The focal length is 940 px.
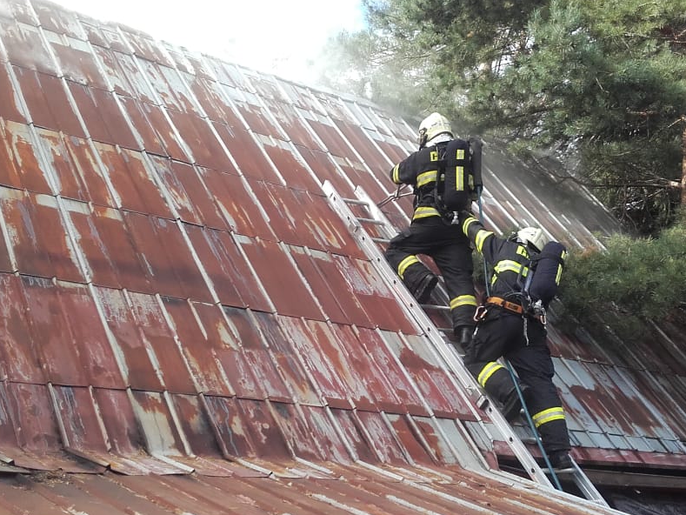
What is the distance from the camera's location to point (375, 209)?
313 inches

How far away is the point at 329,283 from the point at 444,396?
120 cm

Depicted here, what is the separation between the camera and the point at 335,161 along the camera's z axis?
29.4 ft

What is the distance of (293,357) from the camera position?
5.60m

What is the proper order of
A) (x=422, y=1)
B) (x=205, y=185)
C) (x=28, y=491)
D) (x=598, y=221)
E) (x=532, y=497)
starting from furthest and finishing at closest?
1. (x=598, y=221)
2. (x=422, y=1)
3. (x=205, y=185)
4. (x=532, y=497)
5. (x=28, y=491)

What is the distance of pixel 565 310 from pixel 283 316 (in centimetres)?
346

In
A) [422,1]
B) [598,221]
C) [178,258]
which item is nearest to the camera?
[178,258]

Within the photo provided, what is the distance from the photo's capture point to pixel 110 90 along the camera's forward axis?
7.69m

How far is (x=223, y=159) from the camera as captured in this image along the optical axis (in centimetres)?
755

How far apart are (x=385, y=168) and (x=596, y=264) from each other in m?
2.37

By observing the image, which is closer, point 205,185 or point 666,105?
point 205,185

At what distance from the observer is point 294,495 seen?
13.5 ft

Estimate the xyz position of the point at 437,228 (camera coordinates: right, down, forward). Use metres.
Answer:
(0.75, -0.23, 7.40)

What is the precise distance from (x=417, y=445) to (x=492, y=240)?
2.40 meters

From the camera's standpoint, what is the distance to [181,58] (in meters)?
9.36

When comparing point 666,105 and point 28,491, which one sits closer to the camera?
point 28,491

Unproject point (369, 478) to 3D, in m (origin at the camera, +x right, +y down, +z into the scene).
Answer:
(0.13, 1.13, 4.73)

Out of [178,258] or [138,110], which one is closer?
[178,258]

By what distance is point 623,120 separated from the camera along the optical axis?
32.5ft

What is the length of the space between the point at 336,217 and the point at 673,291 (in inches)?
127

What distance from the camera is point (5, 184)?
5.60 metres

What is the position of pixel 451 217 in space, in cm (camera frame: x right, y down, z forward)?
(87, -32, 752)

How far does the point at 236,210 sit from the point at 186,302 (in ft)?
4.85
